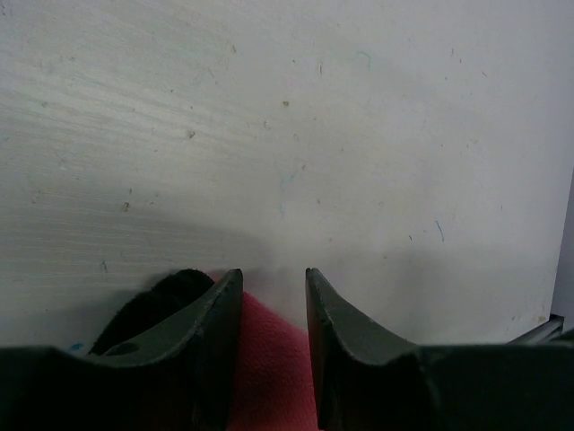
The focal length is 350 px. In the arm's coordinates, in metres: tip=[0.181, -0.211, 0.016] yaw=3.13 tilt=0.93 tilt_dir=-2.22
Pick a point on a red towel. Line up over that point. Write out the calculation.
Red towel: at (273, 397)
Spot straight below the gripper: (253, 268)
Offset right in the image ≈ -0.012 m (as if seen from straight overhead; perspective puts the point's pixel right of the landing spot)
Offset up in the image ≈ -0.043 m
Image right, in the arm's axes = (cos(yaw), sin(yaw)) = (cos(3.13), sin(3.13)) = (-1.000, 0.012)
Image up, in the arm's axes = (-sin(yaw), cos(yaw)) = (-0.012, -1.000)
Move = offset right × image right + offset up × image up = -0.012 × (-1.000, 0.012) + (-0.043) × (-0.012, -1.000) = (0.013, 0.043) m
Goal = tip + move = (0.181, -0.211) + (0.013, 0.043) = (0.194, -0.168) m
Distance to move = √(0.013² + 0.043²) = 0.045 m
Lined up before moving (within 0.02 m)? 0.045 ≥ 0.02, so no
